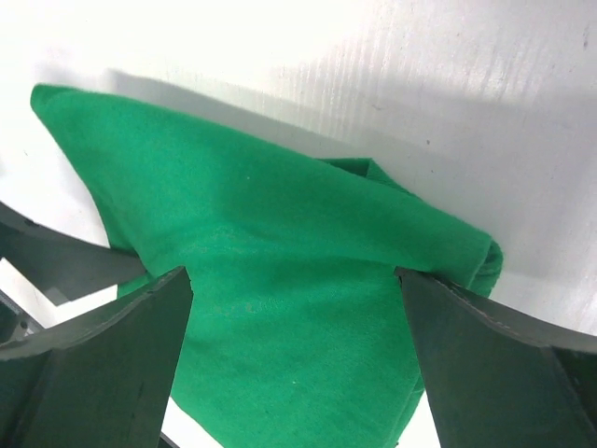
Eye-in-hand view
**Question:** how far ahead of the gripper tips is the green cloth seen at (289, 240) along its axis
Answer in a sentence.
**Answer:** Ignoring sideways offset, the green cloth seen at (289, 240) is ahead of the fingertips along the approach axis by 0.024 m.

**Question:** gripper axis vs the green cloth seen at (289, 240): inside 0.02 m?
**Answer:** yep

